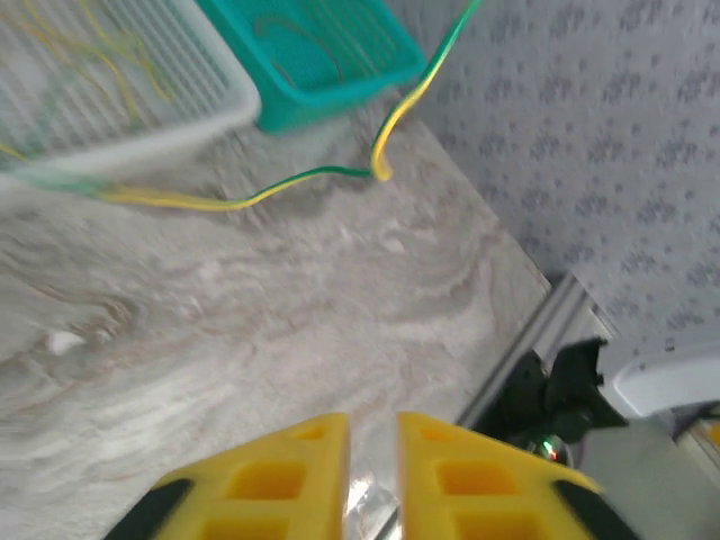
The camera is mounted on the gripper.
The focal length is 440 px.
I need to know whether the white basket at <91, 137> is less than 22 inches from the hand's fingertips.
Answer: Yes
